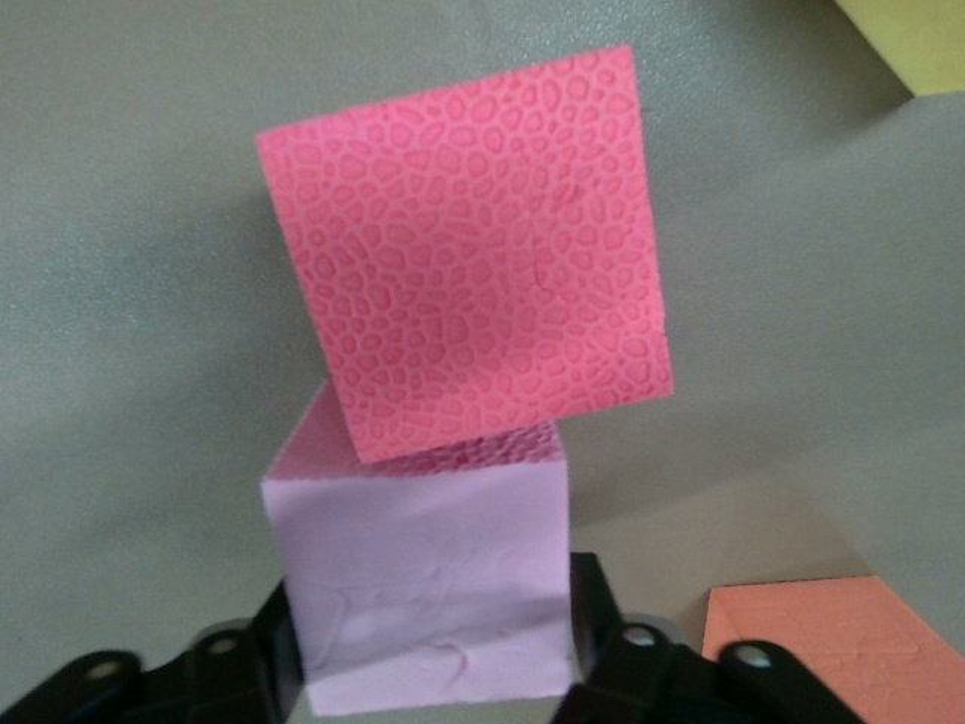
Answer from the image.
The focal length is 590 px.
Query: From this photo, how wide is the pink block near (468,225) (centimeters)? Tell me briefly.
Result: Best guess: 5.6 cm.
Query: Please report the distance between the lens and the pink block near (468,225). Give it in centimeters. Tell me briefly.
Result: Its depth is about 9.1 cm.
